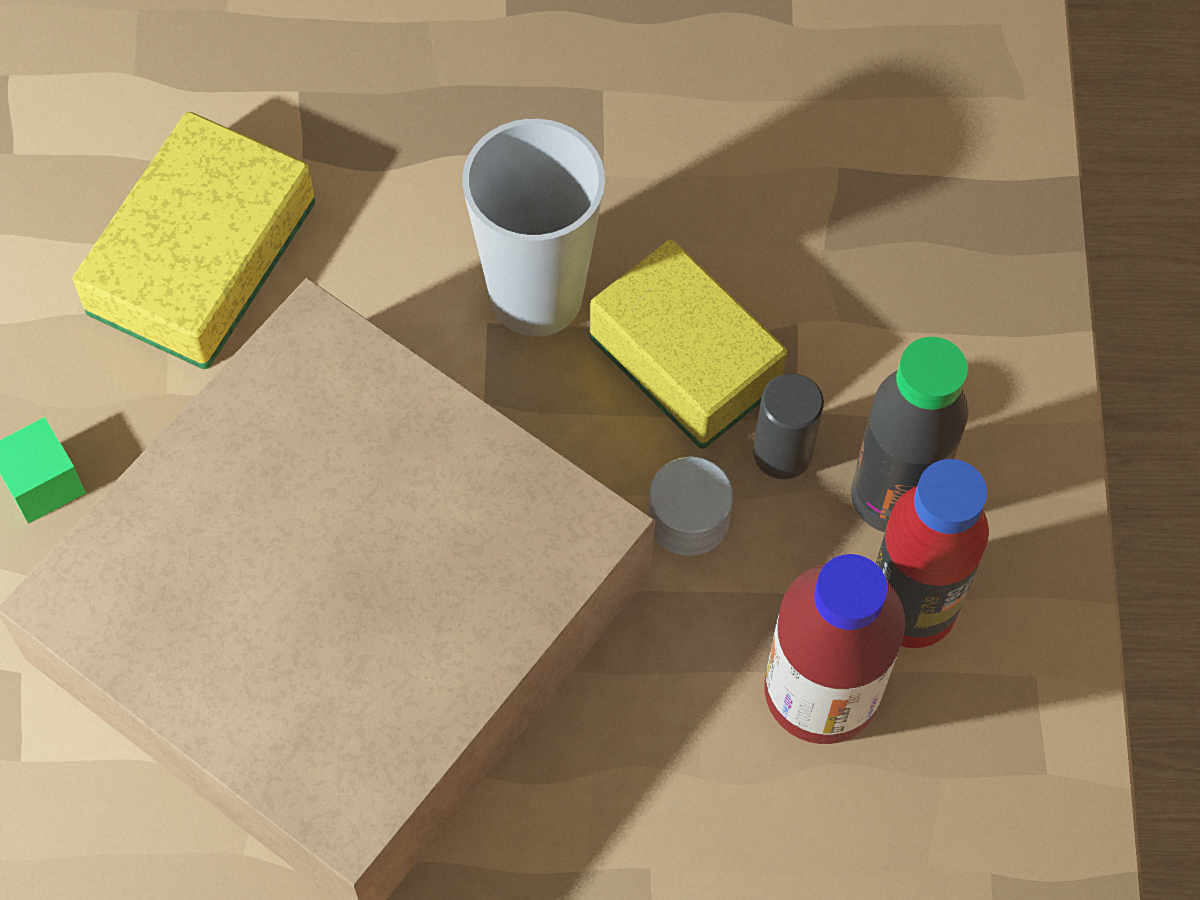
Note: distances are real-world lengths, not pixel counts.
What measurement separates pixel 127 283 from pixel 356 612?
22.7cm

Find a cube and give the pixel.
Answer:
(38, 470)

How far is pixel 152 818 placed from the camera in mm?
1101

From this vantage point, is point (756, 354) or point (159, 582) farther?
point (756, 354)

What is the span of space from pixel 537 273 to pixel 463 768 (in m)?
0.242

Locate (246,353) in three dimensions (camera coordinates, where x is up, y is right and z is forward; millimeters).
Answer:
(46, -169, 1129)

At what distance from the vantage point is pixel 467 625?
107.2 cm

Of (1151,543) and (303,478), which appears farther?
(1151,543)

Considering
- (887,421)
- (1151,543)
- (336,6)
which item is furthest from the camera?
(1151,543)

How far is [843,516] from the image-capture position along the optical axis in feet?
3.841

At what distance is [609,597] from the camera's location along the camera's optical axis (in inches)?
43.67

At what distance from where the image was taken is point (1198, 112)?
86.59 inches

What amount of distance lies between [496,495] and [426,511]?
0.109 ft

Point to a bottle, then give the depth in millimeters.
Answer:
(833,650), 1030 millimeters

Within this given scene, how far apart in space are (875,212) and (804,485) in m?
0.164

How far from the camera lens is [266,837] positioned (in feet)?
3.517

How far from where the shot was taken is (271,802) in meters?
1.035

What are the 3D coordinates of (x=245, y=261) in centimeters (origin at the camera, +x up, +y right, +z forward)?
(9.5, -17.8, 118.7)

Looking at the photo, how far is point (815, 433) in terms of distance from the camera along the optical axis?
1.145 metres
